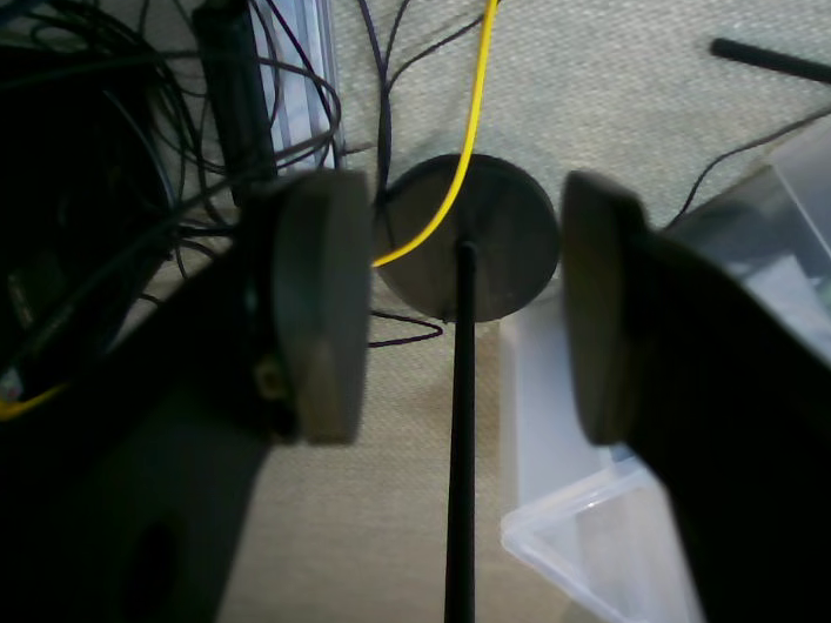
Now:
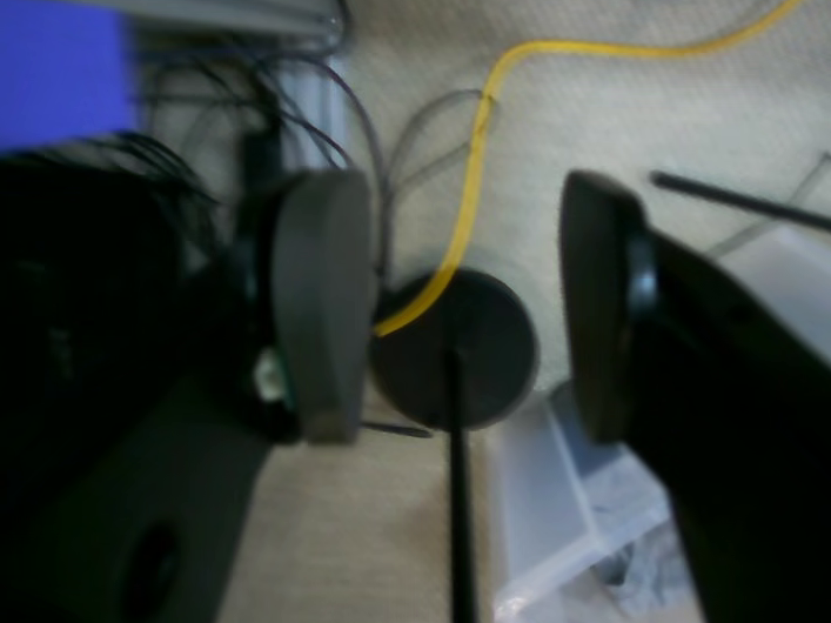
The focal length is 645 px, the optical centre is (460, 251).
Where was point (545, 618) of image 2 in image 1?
[560, 542]
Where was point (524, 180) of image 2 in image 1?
[552, 52]
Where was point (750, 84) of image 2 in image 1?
out of view
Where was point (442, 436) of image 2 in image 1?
[453, 331]
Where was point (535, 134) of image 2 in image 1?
out of view
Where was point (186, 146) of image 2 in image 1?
[129, 11]
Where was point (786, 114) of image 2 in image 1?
out of view
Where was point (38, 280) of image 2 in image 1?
out of view
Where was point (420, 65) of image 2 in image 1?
out of view
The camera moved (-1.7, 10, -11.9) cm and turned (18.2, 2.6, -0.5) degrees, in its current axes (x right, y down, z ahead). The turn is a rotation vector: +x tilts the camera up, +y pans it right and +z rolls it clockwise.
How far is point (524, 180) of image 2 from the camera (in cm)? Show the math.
Match in image 1: (552, 52)
Lens distortion: small
Without the rotation = (552, 52) rotated by (-18.2, -2.6, 0.5) degrees = (519, 264)
Shift in y = 264 - 180 = 84 px
Pixels from centre = 264 - 251 = 13 px
Depth = (focal length · move down - pixels from centre · move ahead) / shift = (645 · 10 - 13 · (-11.9)) / 84 = (6450 - (-154.7)) / 84 = 6604.7 / 84 = 78.6 cm
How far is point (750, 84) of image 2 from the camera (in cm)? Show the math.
Match in image 1: out of view, so can't triangulate
Depth ≈ 75.8 cm
